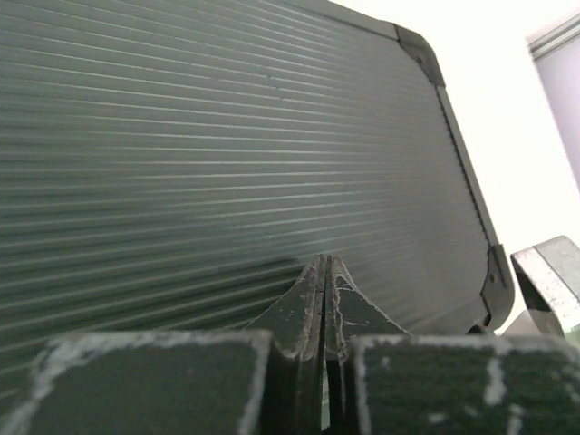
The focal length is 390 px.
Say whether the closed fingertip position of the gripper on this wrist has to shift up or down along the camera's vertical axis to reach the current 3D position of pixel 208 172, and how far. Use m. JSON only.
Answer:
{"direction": "up", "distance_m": 0.034}

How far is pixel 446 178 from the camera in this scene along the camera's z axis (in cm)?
23.4

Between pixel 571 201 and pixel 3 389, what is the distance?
76.0cm

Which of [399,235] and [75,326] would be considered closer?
[75,326]

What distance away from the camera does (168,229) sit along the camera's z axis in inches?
5.04

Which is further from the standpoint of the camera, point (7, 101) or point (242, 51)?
point (242, 51)

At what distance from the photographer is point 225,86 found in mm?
157

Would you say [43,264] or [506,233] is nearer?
[43,264]

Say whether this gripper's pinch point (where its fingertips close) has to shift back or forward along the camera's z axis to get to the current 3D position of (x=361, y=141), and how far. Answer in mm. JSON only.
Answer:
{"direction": "forward", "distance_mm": 49}

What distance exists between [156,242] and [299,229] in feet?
0.18

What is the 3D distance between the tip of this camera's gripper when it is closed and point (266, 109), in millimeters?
71

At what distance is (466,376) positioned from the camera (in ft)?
0.10

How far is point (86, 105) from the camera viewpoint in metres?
0.12

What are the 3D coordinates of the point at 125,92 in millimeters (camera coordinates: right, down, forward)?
(-53, -41, 133)

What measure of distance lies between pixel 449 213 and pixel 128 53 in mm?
183

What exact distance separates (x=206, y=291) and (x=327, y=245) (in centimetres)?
5.6

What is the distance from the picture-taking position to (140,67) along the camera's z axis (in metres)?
0.14

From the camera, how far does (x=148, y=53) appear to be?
0.467 ft

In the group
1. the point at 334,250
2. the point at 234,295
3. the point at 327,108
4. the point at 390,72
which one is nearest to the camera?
the point at 234,295

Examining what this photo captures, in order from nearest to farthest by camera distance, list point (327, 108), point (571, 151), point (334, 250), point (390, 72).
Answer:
point (334, 250) → point (327, 108) → point (390, 72) → point (571, 151)

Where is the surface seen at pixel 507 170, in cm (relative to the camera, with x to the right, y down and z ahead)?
(30.0, -6.4, 50.7)

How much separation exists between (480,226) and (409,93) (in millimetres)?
96

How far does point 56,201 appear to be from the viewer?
11.3cm

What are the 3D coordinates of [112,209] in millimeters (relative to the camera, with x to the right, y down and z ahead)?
(-52, -2, 121)

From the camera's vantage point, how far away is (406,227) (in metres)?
0.20

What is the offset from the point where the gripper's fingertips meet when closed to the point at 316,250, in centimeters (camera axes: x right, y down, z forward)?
(-0.2, -0.5, 1.0)

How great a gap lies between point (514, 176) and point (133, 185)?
535 mm
